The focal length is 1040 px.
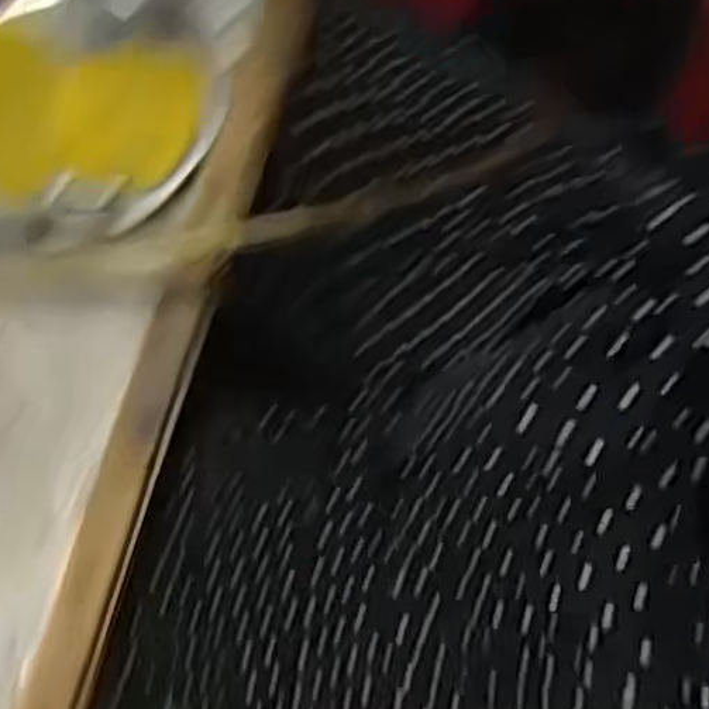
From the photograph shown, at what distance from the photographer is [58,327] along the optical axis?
1.354 feet

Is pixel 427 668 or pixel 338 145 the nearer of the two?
pixel 427 668

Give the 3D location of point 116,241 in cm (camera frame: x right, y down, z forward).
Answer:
(-9.7, -4.6, 41.5)

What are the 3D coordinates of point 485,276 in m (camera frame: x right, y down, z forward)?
(0.061, -0.037, 0.515)

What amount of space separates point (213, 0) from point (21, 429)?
20.7cm

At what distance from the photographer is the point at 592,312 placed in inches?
15.09

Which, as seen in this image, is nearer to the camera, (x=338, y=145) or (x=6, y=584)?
(x=6, y=584)

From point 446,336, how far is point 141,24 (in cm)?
20.7

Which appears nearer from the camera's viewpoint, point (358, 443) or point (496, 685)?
point (496, 685)

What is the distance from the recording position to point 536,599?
356mm

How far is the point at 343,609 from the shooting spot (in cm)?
49.1

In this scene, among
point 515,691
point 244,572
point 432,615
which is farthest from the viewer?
point 244,572

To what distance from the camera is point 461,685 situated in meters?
0.423

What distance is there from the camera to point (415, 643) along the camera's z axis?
44.3 cm

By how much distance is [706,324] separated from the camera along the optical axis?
13.60 inches

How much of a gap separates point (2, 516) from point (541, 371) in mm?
218

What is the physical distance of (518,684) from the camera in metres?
0.386

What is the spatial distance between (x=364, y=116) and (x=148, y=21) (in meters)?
0.143

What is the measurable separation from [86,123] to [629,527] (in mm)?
269

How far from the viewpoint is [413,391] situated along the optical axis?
53.3 cm

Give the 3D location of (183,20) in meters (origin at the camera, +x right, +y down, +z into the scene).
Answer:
(-0.076, -0.147, 0.458)

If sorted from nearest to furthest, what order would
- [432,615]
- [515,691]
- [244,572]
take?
[515,691]
[432,615]
[244,572]

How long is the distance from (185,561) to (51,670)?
0.479 ft
